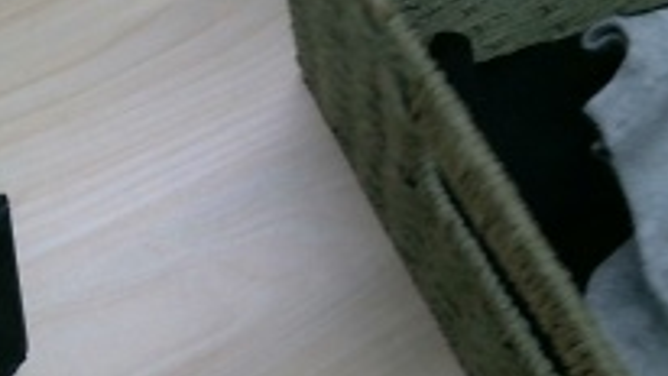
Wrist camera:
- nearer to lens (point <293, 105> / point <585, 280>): Point <585, 280>
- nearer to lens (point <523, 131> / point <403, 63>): Point <403, 63>
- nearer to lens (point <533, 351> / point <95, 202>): Point <533, 351>
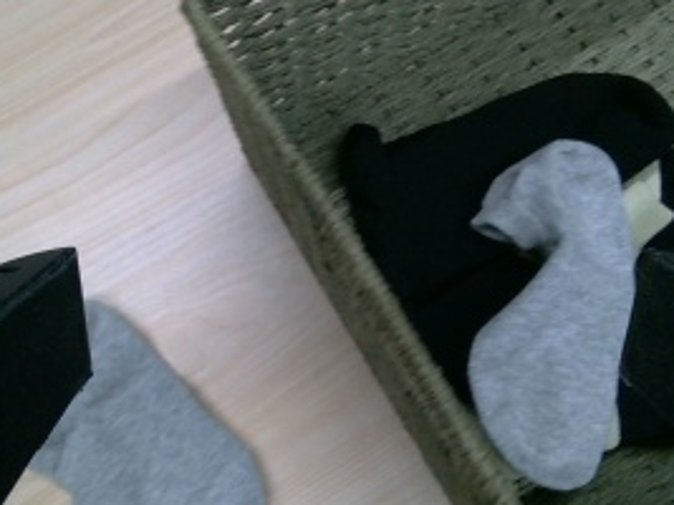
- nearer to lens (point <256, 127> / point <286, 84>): Point <256, 127>
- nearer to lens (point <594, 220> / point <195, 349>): Point <594, 220>
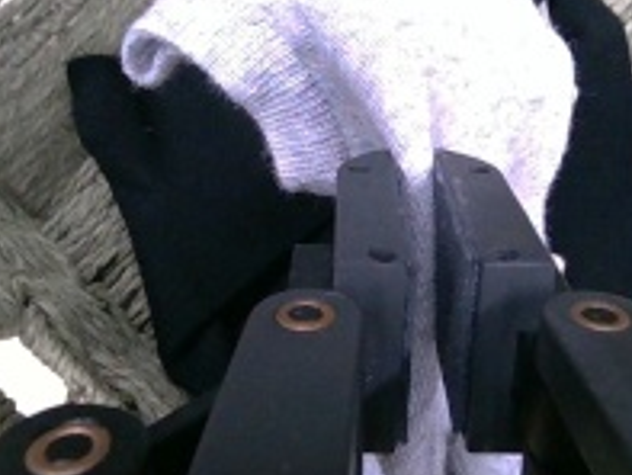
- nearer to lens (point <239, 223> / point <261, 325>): Point <261, 325>
